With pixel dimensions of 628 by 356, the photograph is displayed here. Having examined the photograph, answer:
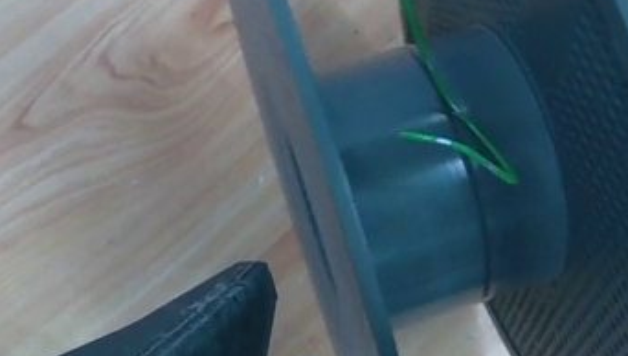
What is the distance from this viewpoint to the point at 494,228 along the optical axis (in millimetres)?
203

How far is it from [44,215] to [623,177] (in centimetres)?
24.2

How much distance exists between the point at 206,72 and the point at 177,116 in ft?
0.073

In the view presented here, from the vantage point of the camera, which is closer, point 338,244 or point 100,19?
point 338,244

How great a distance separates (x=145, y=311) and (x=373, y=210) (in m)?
0.159

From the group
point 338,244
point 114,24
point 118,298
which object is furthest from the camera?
point 114,24

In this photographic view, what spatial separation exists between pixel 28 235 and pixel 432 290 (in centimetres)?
18.7

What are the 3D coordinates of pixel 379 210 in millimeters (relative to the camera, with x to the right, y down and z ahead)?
(17, 8, 198)

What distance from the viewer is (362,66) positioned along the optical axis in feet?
0.714

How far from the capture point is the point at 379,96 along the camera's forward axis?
0.206 m

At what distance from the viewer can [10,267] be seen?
331mm

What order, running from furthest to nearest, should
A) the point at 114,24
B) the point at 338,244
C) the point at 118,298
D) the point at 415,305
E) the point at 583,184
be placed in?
the point at 114,24
the point at 118,298
the point at 415,305
the point at 583,184
the point at 338,244

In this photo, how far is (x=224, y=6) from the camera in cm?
35.3

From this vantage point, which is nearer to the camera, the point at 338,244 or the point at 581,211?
the point at 338,244

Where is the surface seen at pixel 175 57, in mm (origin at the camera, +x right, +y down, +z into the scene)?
(-56, -50, 348)

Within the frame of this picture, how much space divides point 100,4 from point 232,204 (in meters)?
0.100

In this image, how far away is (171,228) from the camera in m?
0.335

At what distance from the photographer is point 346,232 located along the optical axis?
5.36 inches

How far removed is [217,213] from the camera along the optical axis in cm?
33.6

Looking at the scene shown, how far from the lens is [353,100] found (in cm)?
20.7

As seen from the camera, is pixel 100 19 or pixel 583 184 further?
pixel 100 19

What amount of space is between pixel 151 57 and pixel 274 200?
0.079m

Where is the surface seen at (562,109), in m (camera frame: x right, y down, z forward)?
(0.060, -0.017, 0.185)
